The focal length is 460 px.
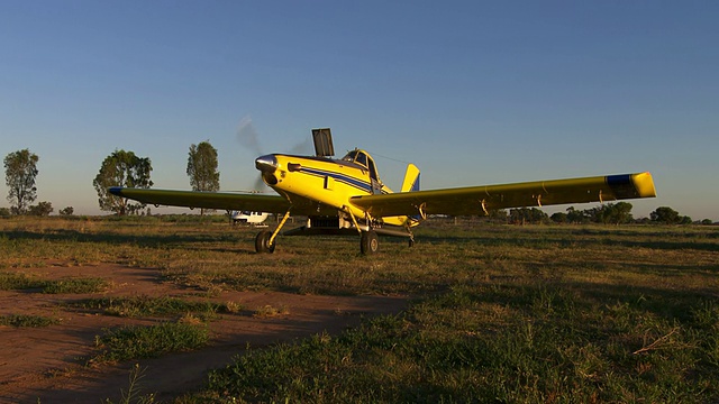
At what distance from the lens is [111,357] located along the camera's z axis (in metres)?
3.97

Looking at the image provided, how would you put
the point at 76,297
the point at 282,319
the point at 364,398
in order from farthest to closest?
the point at 76,297 → the point at 282,319 → the point at 364,398

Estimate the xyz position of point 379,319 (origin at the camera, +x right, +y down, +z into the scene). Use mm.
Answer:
(223, 1331, 5203)

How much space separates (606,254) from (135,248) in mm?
15565

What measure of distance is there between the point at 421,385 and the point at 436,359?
1.90ft

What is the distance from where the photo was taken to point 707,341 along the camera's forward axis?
170 inches

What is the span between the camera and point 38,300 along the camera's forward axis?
6777 millimetres

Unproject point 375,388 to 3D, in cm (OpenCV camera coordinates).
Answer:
(11, 129, 317)

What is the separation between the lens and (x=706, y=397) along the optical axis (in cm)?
309

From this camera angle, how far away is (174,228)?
1243 inches

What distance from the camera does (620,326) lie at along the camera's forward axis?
16.1 ft

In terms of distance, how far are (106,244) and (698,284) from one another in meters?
17.0

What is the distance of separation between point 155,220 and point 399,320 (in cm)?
4502

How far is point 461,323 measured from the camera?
5.02 metres

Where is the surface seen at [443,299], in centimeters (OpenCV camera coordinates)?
(116, 135, 638)

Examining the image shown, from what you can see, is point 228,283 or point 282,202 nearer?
point 228,283

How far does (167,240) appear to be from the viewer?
18.8 meters

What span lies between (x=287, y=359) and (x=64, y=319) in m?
3.45

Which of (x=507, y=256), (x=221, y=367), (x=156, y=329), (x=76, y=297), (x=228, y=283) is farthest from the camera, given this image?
(x=507, y=256)

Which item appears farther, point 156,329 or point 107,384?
point 156,329

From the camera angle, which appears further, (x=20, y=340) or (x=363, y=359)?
(x=20, y=340)

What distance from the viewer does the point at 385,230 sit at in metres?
16.8

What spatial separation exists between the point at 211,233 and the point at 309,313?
20394 mm
